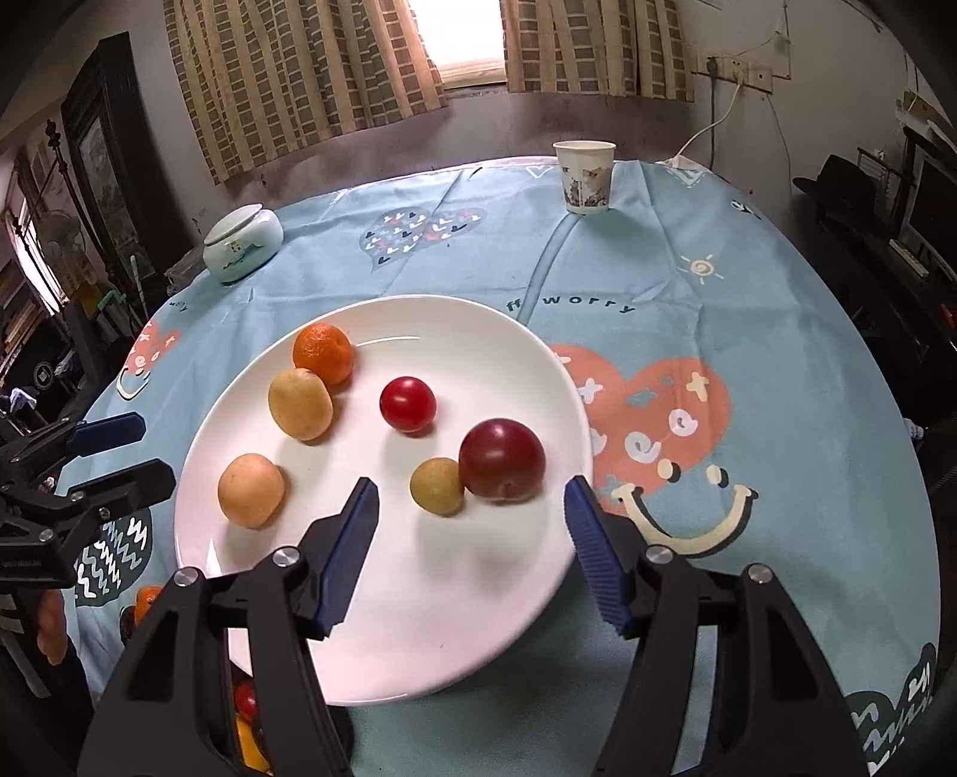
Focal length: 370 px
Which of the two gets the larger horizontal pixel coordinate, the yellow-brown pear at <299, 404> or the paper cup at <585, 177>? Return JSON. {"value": "the paper cup"}
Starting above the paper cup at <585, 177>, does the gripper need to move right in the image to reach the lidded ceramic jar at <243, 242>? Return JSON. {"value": "no"}
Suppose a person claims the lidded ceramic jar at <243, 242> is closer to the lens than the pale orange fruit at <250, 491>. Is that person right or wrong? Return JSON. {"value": "wrong"}
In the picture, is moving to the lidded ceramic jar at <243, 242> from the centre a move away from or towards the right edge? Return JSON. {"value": "away from"}
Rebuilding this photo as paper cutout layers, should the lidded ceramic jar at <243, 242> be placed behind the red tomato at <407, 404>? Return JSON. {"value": "yes"}
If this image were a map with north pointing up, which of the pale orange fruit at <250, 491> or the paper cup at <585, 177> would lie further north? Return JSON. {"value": "the paper cup"}
